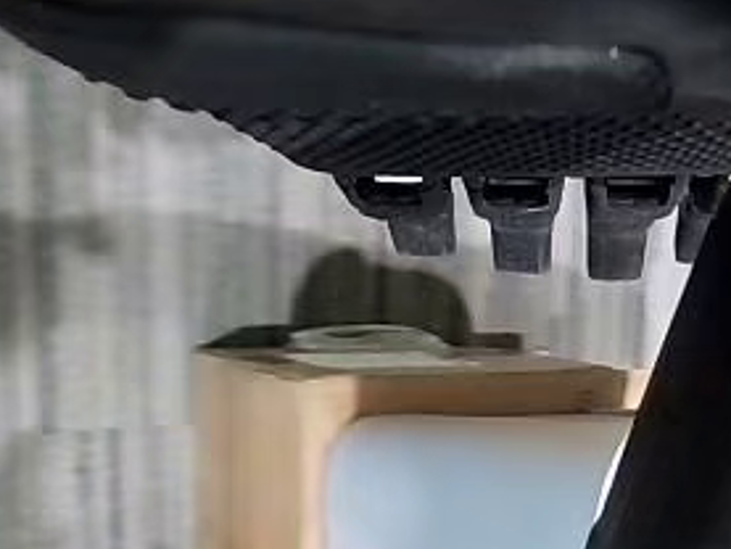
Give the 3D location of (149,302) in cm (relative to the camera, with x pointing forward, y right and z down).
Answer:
(71.3, -16.6, 2.5)

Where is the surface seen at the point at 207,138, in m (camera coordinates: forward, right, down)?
(0.730, -0.123, -0.109)

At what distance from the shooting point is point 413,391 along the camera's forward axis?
57.2 centimetres

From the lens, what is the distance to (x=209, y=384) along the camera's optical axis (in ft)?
2.295

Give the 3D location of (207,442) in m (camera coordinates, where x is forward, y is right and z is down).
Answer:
(0.710, -0.125, 0.140)

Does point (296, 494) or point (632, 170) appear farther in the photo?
point (296, 494)

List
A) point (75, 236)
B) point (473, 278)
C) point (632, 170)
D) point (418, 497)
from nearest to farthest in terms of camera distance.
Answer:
point (632, 170), point (418, 497), point (75, 236), point (473, 278)

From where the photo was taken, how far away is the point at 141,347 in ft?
2.331

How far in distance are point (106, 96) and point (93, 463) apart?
0.283 meters

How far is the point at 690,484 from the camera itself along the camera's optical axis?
66 millimetres

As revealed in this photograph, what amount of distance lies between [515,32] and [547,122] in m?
0.021

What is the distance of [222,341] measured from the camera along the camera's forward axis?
29.40 inches

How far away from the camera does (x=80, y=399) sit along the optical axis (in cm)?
69.1

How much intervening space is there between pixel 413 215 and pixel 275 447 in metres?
0.479

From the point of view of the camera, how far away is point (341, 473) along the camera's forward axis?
1.794 ft

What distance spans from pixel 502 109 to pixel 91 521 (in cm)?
69.9

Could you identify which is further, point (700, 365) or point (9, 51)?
point (9, 51)

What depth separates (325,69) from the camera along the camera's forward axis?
0.225 feet

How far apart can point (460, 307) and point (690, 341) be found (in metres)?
0.823

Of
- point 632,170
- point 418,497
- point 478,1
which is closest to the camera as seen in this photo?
point 478,1

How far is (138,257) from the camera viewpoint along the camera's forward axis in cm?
70.8

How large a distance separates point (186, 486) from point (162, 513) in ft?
0.089

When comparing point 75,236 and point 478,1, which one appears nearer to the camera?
point 478,1
